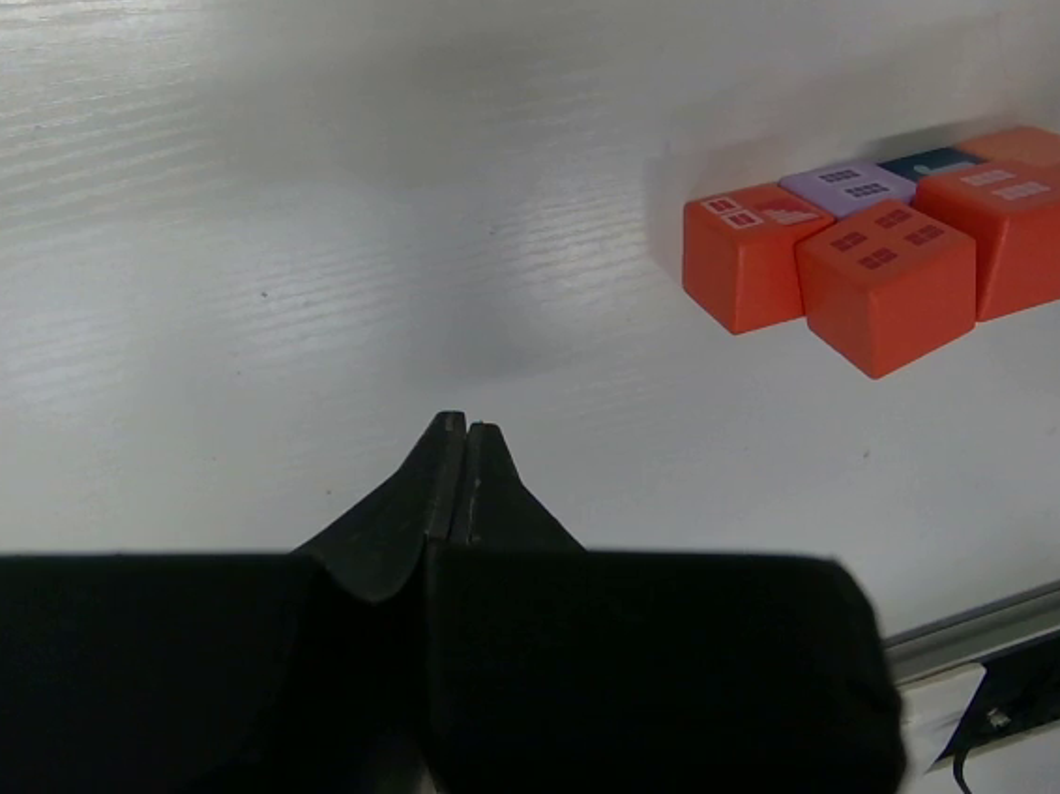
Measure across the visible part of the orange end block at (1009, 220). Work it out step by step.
True size ≈ 3.9 cm
Endpoints: (993, 164), (1035, 305)
Size in pixels = √((1035 − 993)² + (305 − 164)²) = 147 px
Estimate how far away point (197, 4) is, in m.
0.155
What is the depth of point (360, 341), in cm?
20.7
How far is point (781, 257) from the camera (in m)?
0.195
